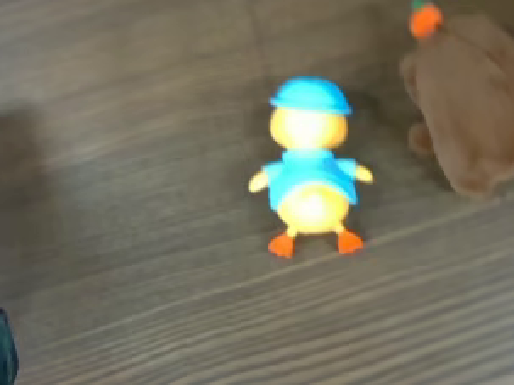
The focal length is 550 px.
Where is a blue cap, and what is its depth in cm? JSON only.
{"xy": [307, 94], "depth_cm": 35.7}
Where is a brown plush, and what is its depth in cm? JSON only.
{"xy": [492, 97], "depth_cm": 31.5}
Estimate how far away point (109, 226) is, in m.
0.387
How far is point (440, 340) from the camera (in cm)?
35.3
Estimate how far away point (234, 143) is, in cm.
40.0
